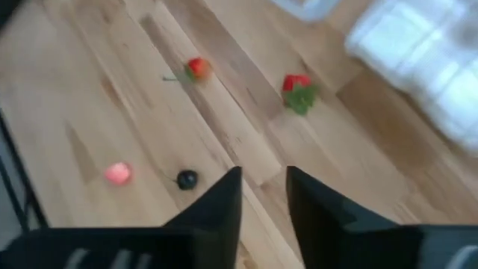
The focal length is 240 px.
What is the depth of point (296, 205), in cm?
8.8
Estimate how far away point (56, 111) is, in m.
0.388
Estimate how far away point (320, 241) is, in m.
0.069
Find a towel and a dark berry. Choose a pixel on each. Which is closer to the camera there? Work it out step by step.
Towel: pixel (426, 51), depth ≈ 19.2 cm
Dark berry: pixel (187, 179), depth ≈ 28.0 cm
Depths: 19.2 < 28.0
Answer: towel
